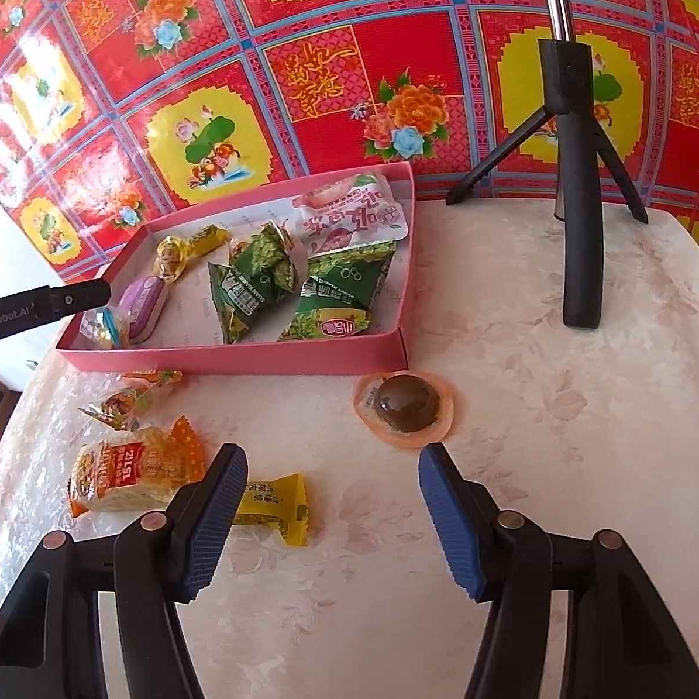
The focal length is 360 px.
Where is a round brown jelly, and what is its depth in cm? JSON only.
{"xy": [407, 401], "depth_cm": 14.7}
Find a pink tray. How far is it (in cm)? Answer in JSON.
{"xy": [364, 353], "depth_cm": 15.8}
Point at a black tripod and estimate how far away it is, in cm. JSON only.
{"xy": [582, 198], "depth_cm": 13.6}
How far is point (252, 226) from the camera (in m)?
0.302
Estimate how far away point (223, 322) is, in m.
0.211
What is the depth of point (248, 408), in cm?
18.4
